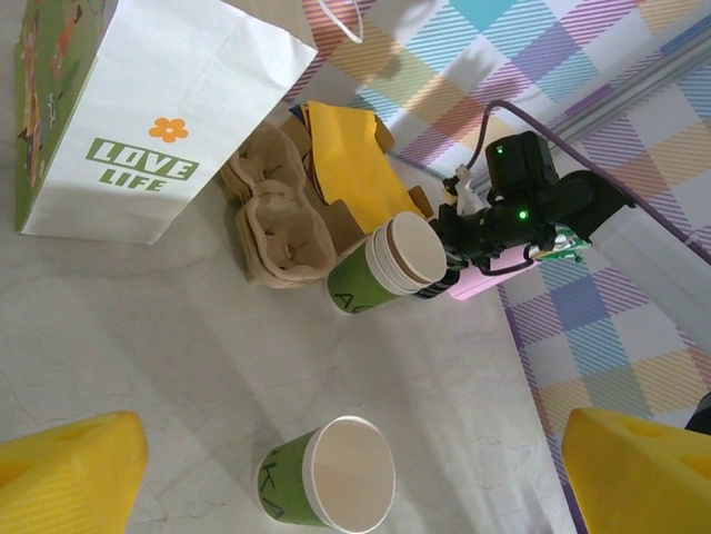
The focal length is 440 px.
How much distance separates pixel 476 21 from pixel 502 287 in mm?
543

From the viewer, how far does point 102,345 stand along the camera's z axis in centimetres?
36.3

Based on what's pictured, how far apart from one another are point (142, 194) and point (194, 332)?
143mm

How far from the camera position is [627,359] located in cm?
76.7

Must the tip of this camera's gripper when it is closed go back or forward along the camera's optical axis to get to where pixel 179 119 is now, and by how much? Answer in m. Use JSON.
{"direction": "forward", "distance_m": 0.199}

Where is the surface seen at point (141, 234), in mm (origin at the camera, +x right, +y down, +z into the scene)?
(-194, -32, 407)

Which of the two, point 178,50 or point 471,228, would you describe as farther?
point 471,228

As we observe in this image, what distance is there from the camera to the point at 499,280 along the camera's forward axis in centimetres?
73.8

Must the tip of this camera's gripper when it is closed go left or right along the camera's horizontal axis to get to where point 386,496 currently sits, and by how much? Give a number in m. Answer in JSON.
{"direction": "right", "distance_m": 0.030}

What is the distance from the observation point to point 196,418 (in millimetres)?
389

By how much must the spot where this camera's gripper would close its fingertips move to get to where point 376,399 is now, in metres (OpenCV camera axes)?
(0.033, 0.129, 0.452)

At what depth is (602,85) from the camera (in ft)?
2.71

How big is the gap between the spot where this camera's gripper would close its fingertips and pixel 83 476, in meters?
0.05

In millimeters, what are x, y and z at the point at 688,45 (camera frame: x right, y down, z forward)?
(591, -389, 755)

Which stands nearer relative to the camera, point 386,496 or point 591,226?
point 386,496

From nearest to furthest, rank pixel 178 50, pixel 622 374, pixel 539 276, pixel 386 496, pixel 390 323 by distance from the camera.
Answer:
1. pixel 178 50
2. pixel 386 496
3. pixel 390 323
4. pixel 622 374
5. pixel 539 276

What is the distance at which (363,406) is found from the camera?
52.7 centimetres

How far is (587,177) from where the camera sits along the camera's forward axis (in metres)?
0.45

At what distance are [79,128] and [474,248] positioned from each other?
1.440ft

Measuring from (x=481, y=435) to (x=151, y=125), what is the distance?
23.84 inches

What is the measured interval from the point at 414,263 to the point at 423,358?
8.87 inches

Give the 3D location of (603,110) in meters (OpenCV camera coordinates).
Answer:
(0.499, -0.309, 0.847)

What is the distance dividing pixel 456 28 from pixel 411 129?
21.0cm

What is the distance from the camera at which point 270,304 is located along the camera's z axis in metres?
0.50

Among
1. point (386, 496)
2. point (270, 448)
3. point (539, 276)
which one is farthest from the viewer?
point (539, 276)

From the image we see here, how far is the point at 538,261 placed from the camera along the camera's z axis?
2.253ft

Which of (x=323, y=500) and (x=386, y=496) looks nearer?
(x=386, y=496)
